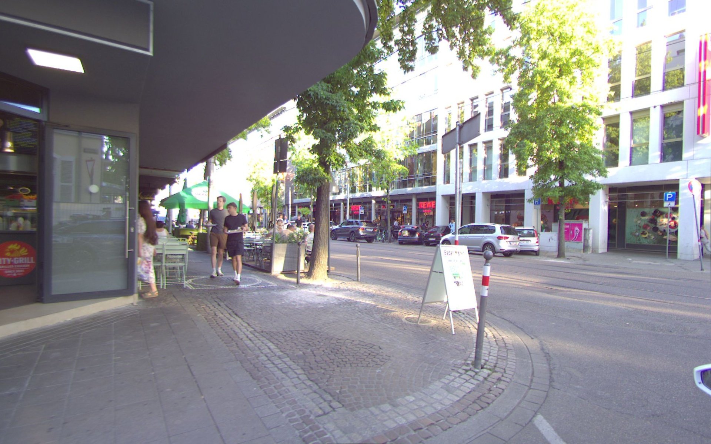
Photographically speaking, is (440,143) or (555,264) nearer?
(440,143)

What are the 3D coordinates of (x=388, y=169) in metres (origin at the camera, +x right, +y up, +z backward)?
(2.45, 4.37, -29.83)

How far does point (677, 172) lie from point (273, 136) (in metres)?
19.6

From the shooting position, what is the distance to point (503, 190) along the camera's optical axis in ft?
97.8

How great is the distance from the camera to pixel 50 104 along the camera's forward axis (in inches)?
195

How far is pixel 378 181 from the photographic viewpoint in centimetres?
3094

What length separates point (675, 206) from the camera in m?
17.9

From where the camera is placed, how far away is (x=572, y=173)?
17.7m

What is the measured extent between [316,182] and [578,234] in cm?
1841

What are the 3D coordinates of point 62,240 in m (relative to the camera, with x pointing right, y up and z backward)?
(-4.11, -0.21, -5.07)

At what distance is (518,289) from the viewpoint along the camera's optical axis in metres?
8.28

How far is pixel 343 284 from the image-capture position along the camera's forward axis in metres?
8.12

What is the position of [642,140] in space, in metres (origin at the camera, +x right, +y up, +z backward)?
(14.99, 4.28, -19.25)

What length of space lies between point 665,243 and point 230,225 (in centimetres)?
2442

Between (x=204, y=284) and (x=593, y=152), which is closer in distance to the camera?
(x=204, y=284)

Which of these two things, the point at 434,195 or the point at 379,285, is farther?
the point at 434,195

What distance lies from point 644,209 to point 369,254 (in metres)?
18.0

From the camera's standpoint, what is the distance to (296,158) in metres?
42.0

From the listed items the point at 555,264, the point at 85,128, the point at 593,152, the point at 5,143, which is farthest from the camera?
the point at 593,152

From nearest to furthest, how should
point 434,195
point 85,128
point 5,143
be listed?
1. point 85,128
2. point 5,143
3. point 434,195

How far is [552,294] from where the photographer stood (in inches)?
303

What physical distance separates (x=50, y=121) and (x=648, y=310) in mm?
9775

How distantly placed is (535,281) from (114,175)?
31.3 feet
